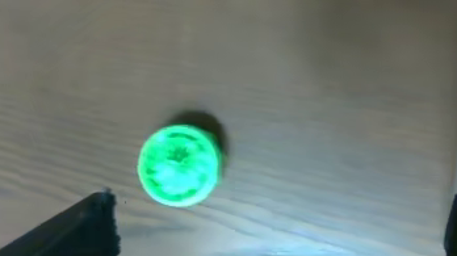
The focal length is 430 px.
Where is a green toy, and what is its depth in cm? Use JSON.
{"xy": [180, 159], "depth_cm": 27.5}
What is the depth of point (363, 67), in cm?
29.4
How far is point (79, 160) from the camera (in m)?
0.31
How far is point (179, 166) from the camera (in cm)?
27.4
